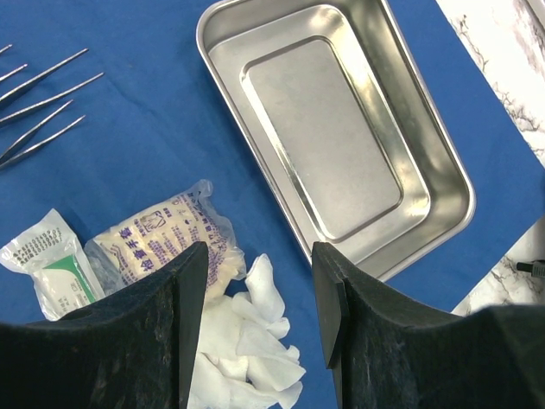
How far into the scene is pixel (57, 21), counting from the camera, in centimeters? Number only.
25.1
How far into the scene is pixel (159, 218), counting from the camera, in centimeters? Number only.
23.8
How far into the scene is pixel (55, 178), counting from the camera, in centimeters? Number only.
24.4
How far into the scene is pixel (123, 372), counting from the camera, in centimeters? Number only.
6.3
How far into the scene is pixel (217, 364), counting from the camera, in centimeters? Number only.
23.5
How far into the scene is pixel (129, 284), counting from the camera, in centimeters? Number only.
22.2
